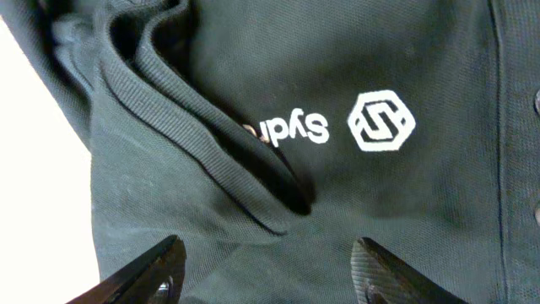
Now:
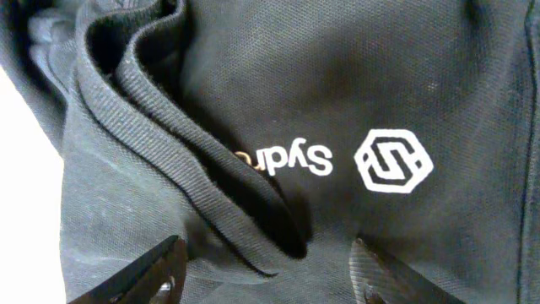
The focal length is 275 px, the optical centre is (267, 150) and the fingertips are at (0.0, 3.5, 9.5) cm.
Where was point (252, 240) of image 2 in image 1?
[262, 201]
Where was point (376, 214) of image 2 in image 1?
[370, 173]
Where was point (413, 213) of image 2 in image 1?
[403, 168]
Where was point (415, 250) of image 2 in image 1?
[407, 203]
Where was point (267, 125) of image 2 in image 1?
[268, 99]
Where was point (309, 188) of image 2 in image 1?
[310, 155]
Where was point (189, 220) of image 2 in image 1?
[205, 188]
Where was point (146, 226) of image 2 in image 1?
[167, 198]
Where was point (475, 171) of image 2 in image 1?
[453, 122]
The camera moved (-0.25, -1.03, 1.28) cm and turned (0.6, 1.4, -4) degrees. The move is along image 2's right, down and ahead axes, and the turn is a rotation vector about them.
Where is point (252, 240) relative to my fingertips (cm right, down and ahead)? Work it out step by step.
Same point in image 1: (262, 201)
Lens distortion: small
Without the rotation = (262, 201) rotated by (-0.6, -1.4, 4) degrees = (252, 203)
Disparity in y = 203 − 240 = -37 px
Pixels from centre = 203 − 150 = 53 px
Depth = (focal length × move down − pixels from centre × move ahead) ÷ disparity = (275 × (-1.03) − 53 × 1.28) ÷ (-37) = (-283.25 − 67.84) ÷ (-37) = -351.09 ÷ (-37) = 9.5 cm
Right of the camera = (x − centre x) × depth ÷ focal length = (252 − 267) × 9.5 ÷ 275 = -0.5 cm
Down from the camera = (y − centre y) × depth ÷ focal length = (240 − 150) × 9.5 ÷ 275 = 3.1 cm
From the fingertips = (right, down, depth) − fingertips = (-0.5, 3.1, 9.5) − (0.0, 3.5, 9.5) = (-0.5, -0.4, 0.0) cm
Between the fingers? yes
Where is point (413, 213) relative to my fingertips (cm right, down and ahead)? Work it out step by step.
Same point in image 1: (403, 168)
Lens distortion: small
Without the rotation = (403, 168) rotated by (-0.6, -1.4, 4) degrees = (393, 180)
Disparity in y = 180 − 213 = -33 px
Pixels from centre = 180 − 150 = 30 px
Depth = (focal length × move down − pixels from centre × move ahead) ÷ disparity = (275 × (-1.03) − 30 × 1.28) ÷ (-33) = (-283.25 − 38.4) ÷ (-33) = -321.65 ÷ (-33) = 9.7 cm
Right of the camera = (x − centre x) × depth ÷ focal length = (413 − 267) × 9.7 ÷ 275 = 5.1 cm
Down from the camera = (y − centre y) × depth ÷ focal length = (213 − 150) × 9.7 ÷ 275 = 2.2 cm
From the fingertips = (right, down, depth) − fingertips = (5.1, 2.2, 9.7) − (0.0, 3.5, 9.5) = (5.1, -1.3, 0.2) cm
Between the fingers? no
